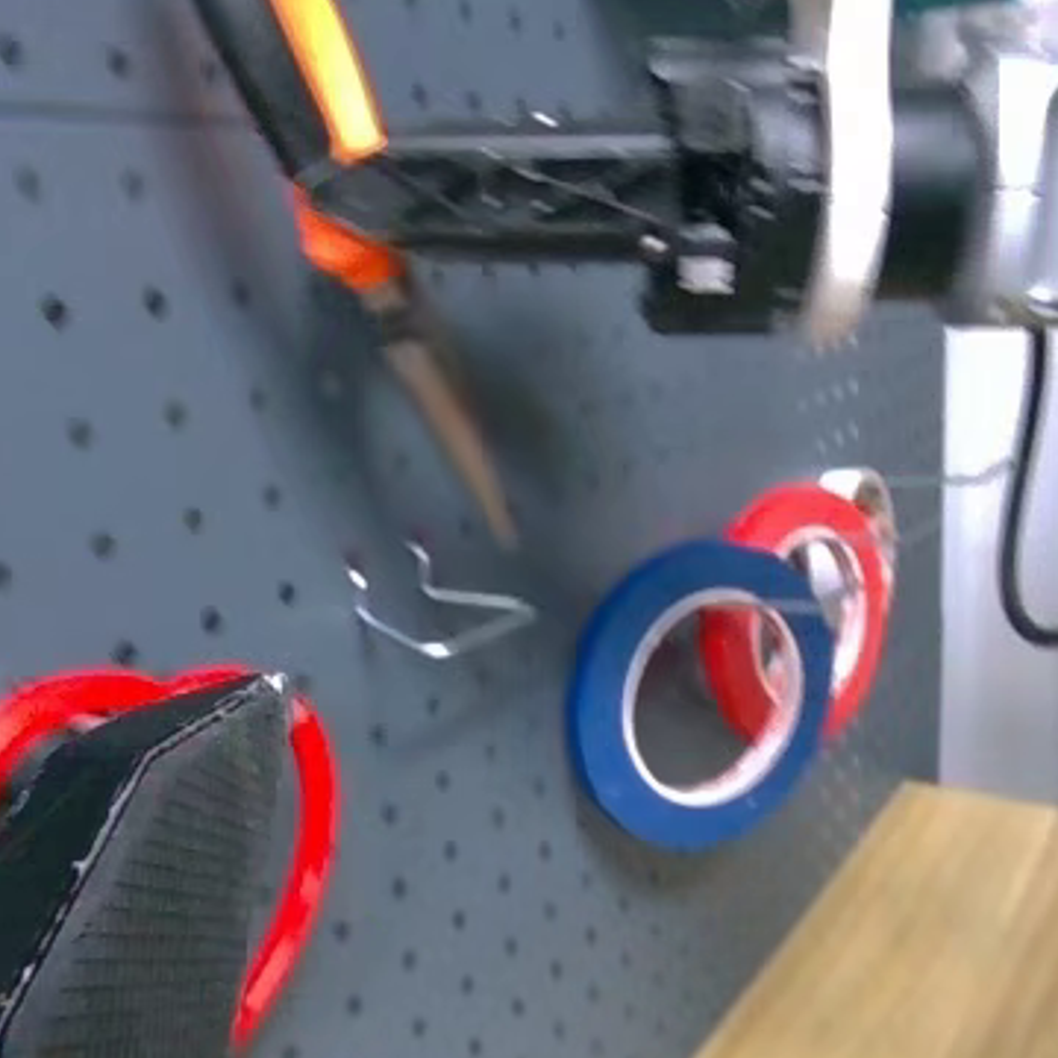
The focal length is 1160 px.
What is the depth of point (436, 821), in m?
0.340
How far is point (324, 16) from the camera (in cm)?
22.9
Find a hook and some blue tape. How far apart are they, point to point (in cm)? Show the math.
Hook: pixel (512, 612), depth ≈ 35.7 cm
Blue tape: pixel (689, 577), depth ≈ 40.4 cm
Offset in the image plane ≈ 6.0 cm
Depth offset = 40.4 − 35.7 = 4.7 cm
Straight-line distance = √(offset in the image plane² + depth offset²) = √(6.0² + 4.7²) = 7.6 cm
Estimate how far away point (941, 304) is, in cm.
27.2
